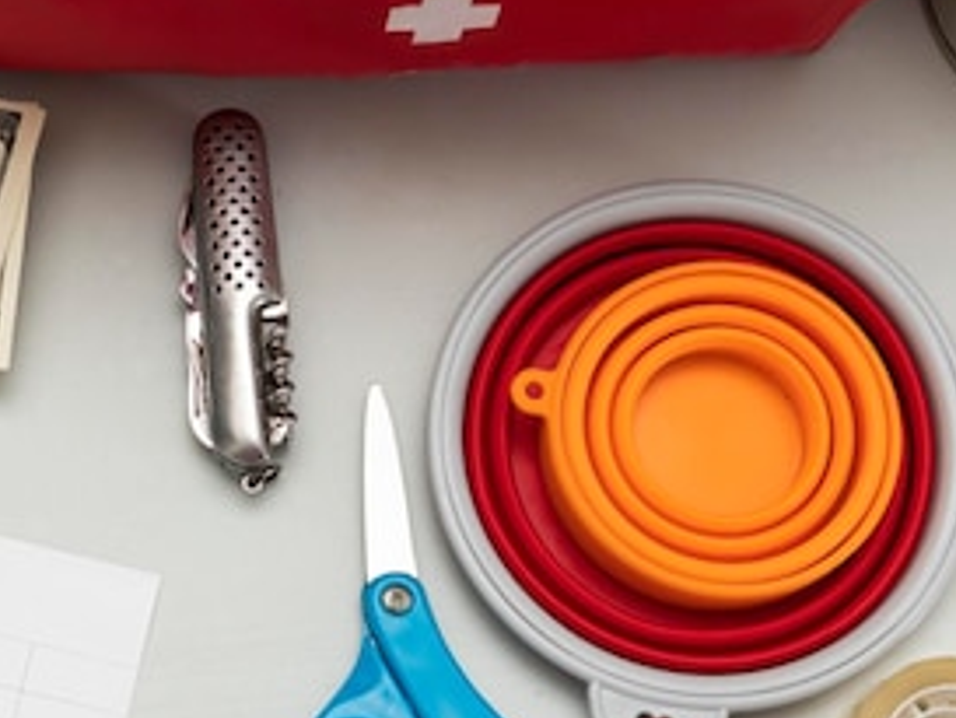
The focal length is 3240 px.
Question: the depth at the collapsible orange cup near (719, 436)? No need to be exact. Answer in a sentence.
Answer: Seen from the camera, the collapsible orange cup near (719, 436) lies at a depth of 0.77 m.

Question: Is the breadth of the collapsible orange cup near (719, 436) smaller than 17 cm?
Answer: yep

